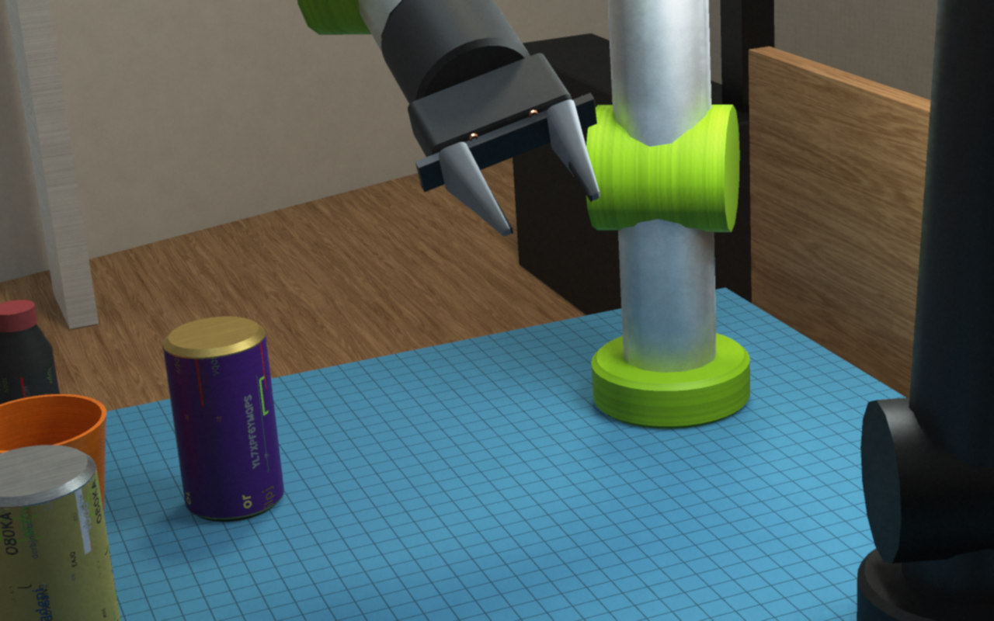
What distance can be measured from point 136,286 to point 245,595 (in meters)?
2.671

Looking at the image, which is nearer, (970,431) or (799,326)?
(970,431)

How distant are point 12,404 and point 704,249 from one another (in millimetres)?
480

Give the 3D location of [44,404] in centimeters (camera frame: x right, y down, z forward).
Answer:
(-29.7, 6.2, 112.8)

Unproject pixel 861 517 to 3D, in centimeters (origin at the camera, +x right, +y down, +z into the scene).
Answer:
(22.8, 12.9, 107.6)

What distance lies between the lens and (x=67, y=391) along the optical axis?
10.155ft

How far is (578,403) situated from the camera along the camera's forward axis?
4.168ft

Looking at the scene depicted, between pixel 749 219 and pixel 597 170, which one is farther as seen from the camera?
pixel 749 219

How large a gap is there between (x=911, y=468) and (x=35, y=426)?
1.884 feet

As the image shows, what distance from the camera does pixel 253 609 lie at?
101.6 cm

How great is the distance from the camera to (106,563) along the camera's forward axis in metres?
0.974

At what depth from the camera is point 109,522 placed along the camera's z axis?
3.725 feet

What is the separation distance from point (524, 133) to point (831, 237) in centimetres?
53.0

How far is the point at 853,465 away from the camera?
1.145 meters

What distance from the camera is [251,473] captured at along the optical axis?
3.658 ft

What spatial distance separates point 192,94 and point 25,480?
3015 mm

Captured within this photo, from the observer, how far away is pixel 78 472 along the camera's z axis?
951mm

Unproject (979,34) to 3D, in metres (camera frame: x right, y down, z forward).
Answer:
(0.215, -0.123, 0.765)

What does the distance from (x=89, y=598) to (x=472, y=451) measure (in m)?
0.327

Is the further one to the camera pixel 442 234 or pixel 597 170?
pixel 442 234

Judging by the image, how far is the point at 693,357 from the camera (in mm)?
1224

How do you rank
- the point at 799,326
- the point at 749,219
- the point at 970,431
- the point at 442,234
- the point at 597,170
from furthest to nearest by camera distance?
1. the point at 442,234
2. the point at 749,219
3. the point at 799,326
4. the point at 597,170
5. the point at 970,431

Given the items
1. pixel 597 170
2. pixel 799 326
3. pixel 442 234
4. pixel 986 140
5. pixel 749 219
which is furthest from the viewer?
pixel 442 234
